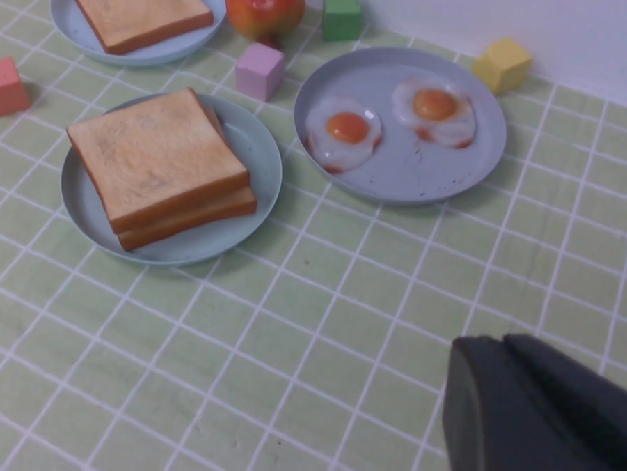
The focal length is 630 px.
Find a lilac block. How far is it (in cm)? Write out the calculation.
Pixel: (259, 67)
Edge pixels: (249, 96), (269, 47)
Size in pixels = √((269 - 249)² + (96 - 47)²) = 53 px
Real size ≈ 4.8 cm
Depth = focal length × real size / size in pixels = 630 × 4.8 / 53 = 57.1 cm
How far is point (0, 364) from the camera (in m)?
0.459
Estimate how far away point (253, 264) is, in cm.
50.3
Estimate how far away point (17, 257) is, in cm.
50.9
